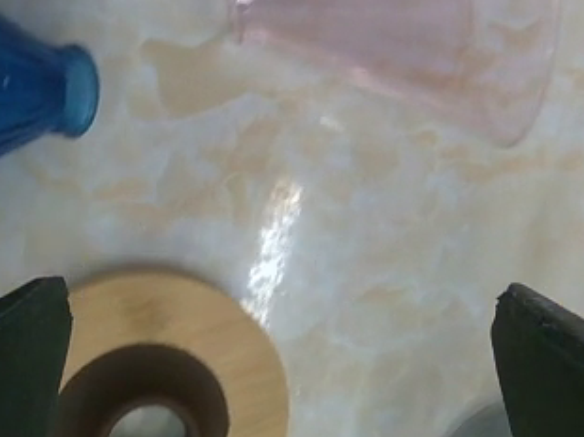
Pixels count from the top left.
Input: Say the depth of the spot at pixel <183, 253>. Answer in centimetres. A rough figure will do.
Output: about 28 cm
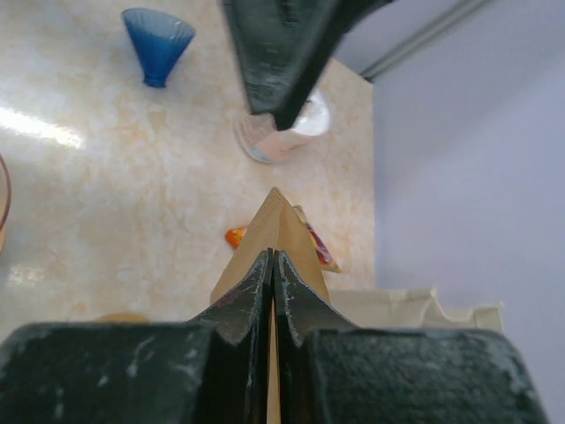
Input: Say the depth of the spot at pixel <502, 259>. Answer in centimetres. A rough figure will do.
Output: about 51 cm
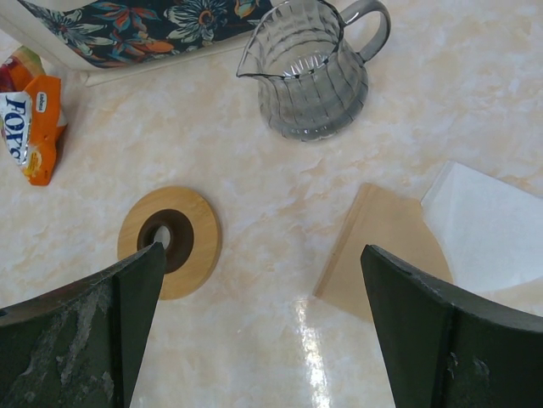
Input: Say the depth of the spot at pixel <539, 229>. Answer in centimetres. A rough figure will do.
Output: about 26 cm
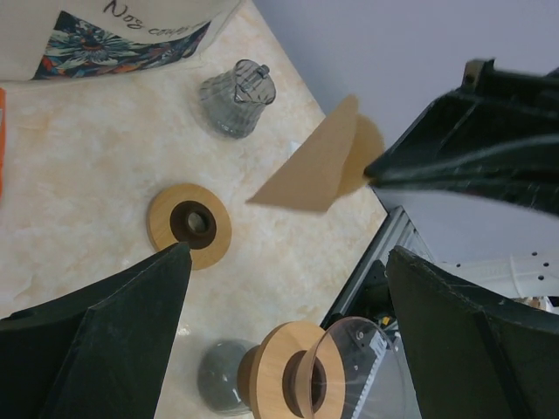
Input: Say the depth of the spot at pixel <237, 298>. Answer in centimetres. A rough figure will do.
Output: about 48 cm
